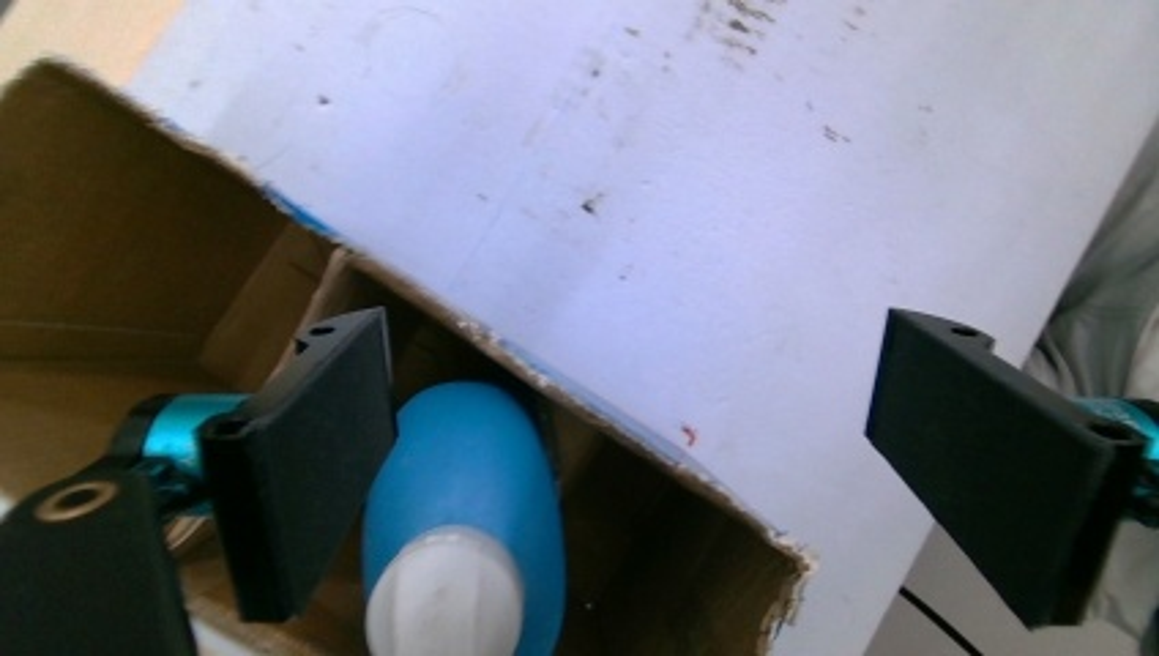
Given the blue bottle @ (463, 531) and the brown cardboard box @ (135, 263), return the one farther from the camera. The brown cardboard box.
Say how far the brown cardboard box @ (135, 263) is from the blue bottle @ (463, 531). Approximately 0.196 meters.
